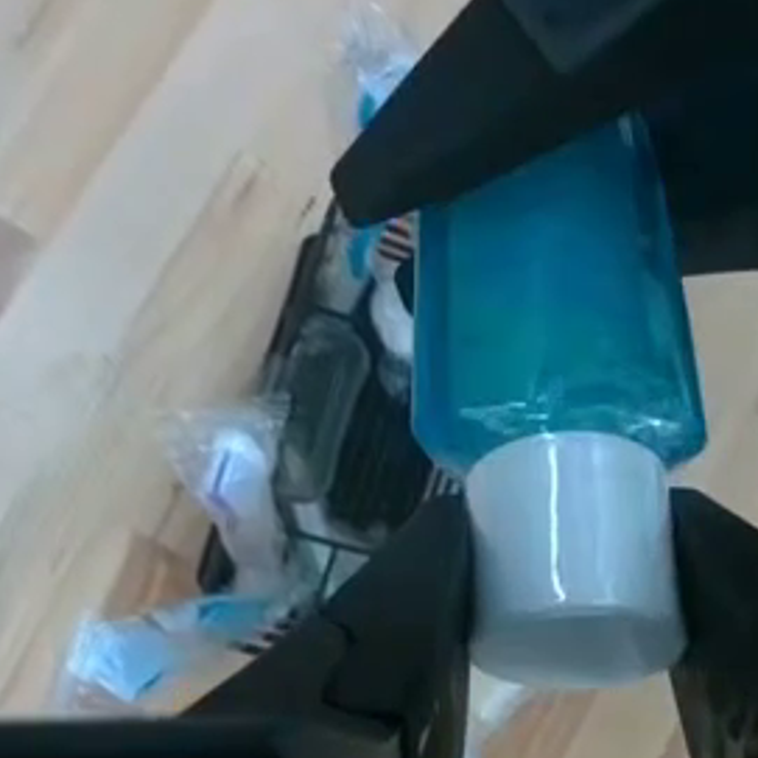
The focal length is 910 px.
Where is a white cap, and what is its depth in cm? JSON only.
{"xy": [577, 597], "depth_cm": 8.4}
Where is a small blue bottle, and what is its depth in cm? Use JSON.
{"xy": [558, 415], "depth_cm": 9.8}
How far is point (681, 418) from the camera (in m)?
0.100
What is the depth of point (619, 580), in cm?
8.5
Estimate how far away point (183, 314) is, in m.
0.384
